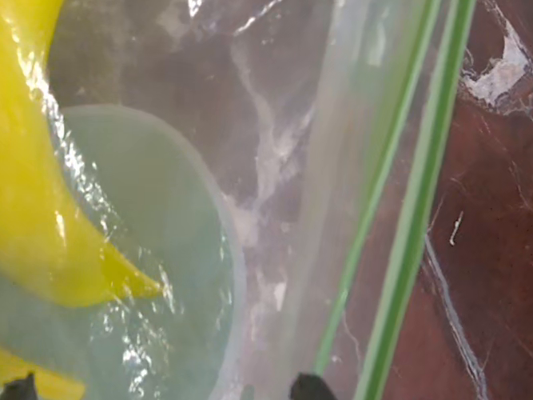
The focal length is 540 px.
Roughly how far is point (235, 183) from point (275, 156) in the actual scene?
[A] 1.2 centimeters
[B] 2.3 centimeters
B
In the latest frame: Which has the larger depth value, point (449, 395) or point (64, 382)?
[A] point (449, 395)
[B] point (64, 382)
A
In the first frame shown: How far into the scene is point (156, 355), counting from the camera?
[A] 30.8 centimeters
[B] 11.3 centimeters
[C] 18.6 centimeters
C
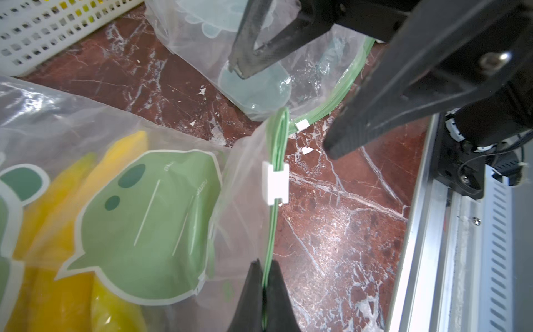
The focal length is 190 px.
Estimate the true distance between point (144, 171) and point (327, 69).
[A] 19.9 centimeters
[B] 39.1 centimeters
A
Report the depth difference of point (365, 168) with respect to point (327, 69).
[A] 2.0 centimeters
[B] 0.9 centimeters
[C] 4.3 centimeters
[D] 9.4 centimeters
C
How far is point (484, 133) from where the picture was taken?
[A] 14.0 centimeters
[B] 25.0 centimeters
B
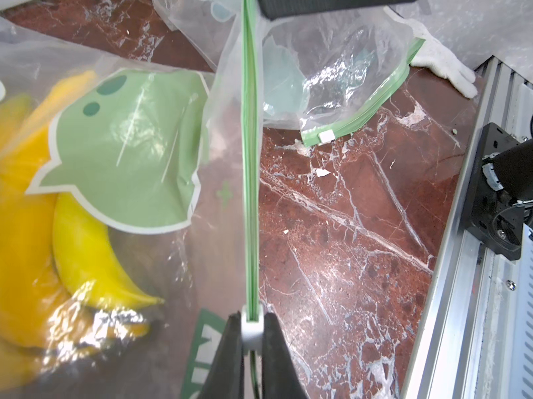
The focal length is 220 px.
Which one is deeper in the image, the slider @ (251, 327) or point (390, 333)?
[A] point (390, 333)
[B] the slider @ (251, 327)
A
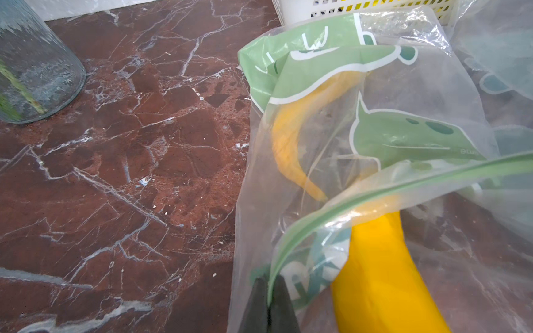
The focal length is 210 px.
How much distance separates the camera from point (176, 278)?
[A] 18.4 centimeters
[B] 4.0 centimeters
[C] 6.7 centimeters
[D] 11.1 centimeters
A
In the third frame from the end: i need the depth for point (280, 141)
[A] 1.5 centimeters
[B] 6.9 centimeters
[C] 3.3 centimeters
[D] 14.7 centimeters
B
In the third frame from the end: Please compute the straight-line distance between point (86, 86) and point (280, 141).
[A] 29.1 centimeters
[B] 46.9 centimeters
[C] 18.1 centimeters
A
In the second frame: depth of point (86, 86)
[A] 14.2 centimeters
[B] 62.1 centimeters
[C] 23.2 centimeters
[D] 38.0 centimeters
C
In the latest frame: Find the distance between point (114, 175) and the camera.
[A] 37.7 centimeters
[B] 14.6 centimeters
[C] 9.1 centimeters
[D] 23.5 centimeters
D
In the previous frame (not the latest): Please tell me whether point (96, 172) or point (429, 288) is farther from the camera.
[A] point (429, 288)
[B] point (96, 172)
A
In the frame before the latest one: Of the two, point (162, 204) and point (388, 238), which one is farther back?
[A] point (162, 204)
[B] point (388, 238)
B
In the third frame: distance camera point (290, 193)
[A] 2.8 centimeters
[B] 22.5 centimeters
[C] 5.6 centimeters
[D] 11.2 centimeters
B
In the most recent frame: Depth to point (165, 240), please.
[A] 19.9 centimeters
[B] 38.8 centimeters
A
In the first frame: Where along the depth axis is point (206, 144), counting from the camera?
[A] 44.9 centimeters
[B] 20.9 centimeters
B
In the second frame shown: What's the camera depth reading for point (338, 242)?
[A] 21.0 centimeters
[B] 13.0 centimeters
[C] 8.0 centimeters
A
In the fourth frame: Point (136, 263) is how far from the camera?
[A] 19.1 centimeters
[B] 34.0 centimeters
A
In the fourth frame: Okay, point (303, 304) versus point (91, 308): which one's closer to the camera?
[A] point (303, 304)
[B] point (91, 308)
A
